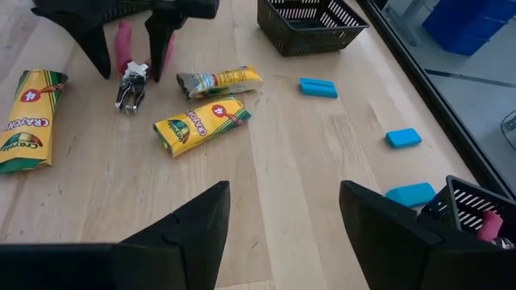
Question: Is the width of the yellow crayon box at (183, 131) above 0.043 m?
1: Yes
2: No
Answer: 2: No

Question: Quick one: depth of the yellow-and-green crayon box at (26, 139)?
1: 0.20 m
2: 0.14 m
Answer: 1: 0.20 m

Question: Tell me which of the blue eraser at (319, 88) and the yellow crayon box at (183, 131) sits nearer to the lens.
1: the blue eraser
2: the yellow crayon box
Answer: 2: the yellow crayon box

